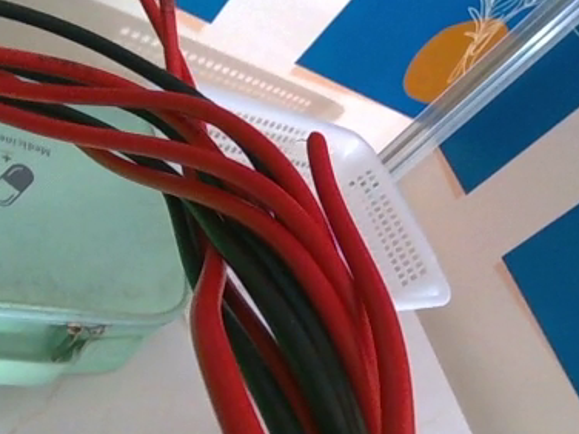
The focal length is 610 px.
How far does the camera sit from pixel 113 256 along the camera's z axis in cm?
44.5

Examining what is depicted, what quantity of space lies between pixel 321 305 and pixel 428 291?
2.132ft

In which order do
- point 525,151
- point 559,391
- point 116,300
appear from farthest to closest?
point 525,151
point 559,391
point 116,300

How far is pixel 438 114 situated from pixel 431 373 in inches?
15.22

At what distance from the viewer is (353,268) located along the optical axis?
0.268ft

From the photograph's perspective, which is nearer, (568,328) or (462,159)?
(568,328)

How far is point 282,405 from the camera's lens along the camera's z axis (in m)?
0.074

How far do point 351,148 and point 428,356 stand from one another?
0.294 m

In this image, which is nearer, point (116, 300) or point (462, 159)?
point (116, 300)

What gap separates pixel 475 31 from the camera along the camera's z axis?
31.72 inches

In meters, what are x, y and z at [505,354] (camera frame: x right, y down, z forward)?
(0.296, 0.189, 0.794)

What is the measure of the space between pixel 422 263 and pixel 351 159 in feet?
0.560

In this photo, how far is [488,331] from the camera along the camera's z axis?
0.818m

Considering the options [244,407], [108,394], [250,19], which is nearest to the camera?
[244,407]

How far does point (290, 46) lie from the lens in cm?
73.4

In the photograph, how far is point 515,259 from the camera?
0.809 metres

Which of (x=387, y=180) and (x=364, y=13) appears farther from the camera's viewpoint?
(x=387, y=180)

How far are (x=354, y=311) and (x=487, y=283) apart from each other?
80.6 cm

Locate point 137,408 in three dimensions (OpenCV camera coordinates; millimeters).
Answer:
(-117, 150, 481)

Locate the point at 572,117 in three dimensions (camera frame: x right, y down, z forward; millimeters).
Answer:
(380, -134, 783)

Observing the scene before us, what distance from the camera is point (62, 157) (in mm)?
469

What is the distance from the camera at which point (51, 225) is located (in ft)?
1.412

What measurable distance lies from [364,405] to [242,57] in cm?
68.9
